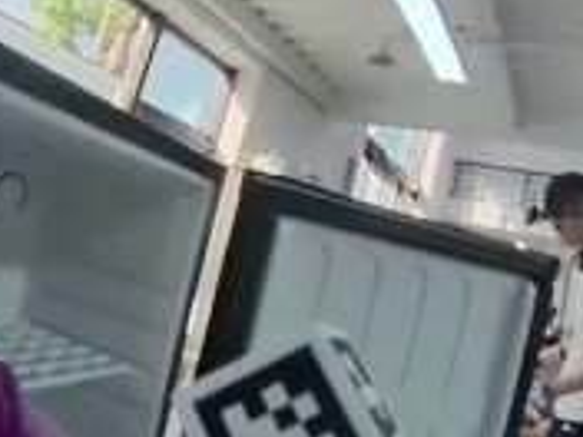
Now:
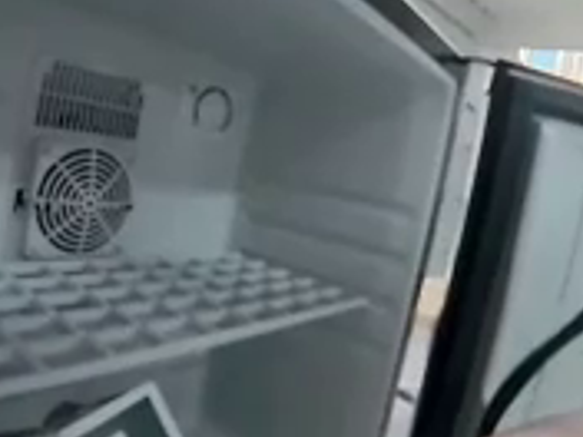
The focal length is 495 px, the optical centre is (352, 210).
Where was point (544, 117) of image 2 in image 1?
[284, 216]
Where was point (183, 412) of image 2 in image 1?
out of view
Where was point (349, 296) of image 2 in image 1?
[115, 362]
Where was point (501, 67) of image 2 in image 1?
[249, 173]
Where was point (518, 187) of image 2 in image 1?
[259, 274]
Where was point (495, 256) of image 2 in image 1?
[237, 332]
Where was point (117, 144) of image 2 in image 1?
out of view
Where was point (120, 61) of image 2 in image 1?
out of view
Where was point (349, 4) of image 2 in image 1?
[86, 136]
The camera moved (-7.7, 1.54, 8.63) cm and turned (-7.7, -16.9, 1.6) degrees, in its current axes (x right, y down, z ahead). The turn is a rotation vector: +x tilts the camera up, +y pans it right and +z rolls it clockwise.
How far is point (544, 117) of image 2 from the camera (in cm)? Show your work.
In image 1: (284, 216)
Lens distortion: too large to triangulate
Depth ≈ 36.3 cm
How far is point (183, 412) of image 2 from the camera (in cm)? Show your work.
In image 1: out of view, so can't triangulate
Depth ≈ 46.9 cm
